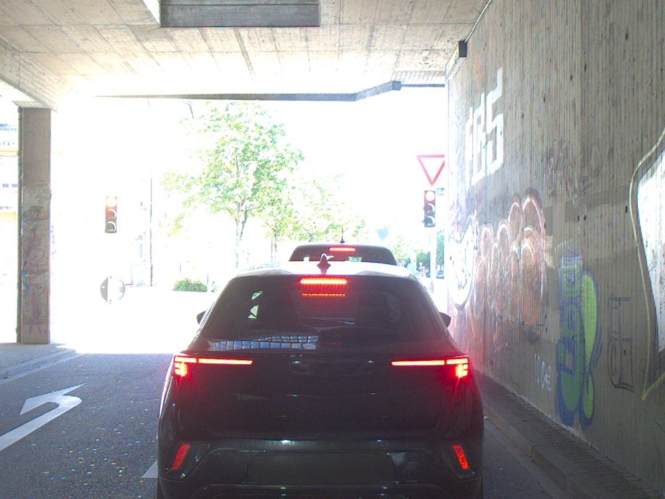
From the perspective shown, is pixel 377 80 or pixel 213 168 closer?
pixel 377 80

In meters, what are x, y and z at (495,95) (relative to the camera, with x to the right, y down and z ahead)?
(2.16, -1.95, 11.42)

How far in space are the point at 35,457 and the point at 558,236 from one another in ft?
16.6

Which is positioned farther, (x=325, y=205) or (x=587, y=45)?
(x=325, y=205)

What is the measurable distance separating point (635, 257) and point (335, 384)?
2.99m

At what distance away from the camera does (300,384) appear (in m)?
4.27

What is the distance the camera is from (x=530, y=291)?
938 cm

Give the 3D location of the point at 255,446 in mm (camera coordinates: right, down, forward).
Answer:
(-401, 972, 4471)

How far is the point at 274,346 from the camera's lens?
4.27 m

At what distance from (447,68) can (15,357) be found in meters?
8.52

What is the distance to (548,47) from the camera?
28.5 ft

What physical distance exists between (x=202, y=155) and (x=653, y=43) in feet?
183

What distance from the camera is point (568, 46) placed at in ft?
26.1

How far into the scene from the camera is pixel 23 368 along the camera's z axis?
40.2ft

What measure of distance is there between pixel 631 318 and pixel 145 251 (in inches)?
2212

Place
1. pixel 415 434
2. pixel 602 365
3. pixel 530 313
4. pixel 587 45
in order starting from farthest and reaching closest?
pixel 530 313 > pixel 587 45 > pixel 602 365 > pixel 415 434

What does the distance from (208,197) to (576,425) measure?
48452 mm

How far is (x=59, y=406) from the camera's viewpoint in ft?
31.1

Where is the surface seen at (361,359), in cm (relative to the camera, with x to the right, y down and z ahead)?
(14, 52, 425)

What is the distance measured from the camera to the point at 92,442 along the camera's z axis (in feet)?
24.9

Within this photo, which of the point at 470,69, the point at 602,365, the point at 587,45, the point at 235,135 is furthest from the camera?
the point at 235,135

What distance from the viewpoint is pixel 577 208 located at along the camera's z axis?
765 centimetres

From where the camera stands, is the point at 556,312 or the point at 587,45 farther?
the point at 556,312
